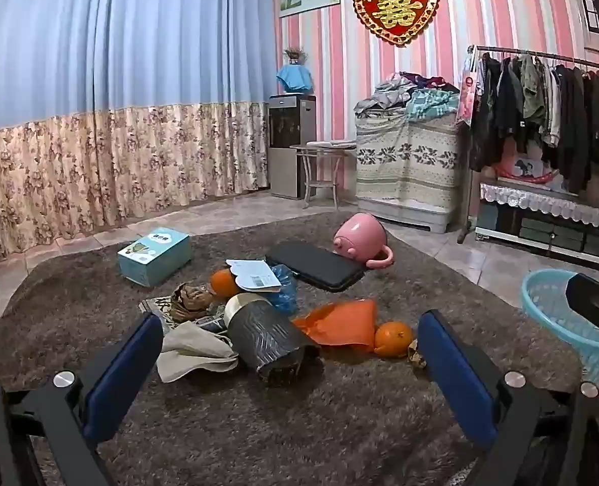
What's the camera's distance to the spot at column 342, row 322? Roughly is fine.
approximately 0.34 m

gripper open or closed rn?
open, jaws wide apart

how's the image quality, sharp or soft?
a bit soft and grainy

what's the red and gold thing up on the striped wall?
It's a decorative double-happiness ornament.

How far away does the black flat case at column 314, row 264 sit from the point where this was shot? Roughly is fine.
approximately 0.49 m

